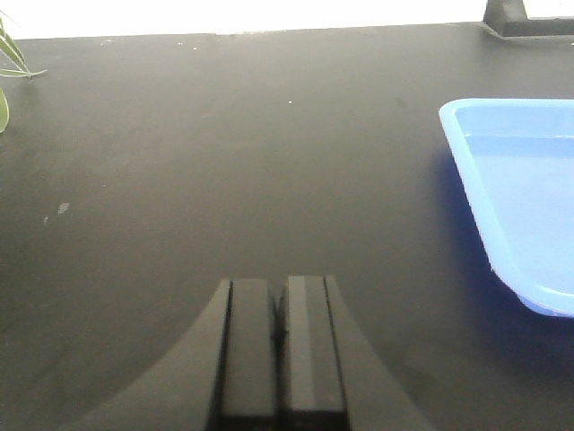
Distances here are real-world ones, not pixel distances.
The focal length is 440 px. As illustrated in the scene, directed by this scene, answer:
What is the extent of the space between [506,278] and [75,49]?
2.254ft

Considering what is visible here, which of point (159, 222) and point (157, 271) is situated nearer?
point (157, 271)

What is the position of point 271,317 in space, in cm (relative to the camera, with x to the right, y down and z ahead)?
(-0.2, 2.6, 9.7)

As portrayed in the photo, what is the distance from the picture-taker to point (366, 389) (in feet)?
0.24

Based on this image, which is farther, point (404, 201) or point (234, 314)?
point (404, 201)

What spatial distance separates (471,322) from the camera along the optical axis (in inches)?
10.21

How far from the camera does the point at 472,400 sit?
0.22 metres

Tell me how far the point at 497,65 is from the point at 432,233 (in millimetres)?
358

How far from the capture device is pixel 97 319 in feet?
0.90

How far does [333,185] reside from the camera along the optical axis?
0.38 metres

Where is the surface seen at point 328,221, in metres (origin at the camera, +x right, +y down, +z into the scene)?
(0.038, 0.019, 0.338)

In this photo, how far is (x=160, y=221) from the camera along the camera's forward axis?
347 millimetres

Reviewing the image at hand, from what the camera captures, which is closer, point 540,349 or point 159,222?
point 540,349

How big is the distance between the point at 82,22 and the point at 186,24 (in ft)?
0.57

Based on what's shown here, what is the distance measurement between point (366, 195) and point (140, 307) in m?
0.19

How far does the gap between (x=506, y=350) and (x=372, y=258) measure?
94mm

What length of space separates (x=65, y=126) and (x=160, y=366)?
47.3cm

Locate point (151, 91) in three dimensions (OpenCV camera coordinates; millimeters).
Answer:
(-159, -133, 559)

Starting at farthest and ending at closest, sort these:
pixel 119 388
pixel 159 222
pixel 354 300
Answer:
pixel 159 222 > pixel 354 300 > pixel 119 388

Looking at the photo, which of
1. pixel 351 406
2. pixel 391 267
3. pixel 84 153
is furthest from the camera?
pixel 84 153

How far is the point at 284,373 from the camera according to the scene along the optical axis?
81 millimetres

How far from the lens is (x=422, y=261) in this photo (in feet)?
0.98

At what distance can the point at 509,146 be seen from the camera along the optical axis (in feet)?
1.34
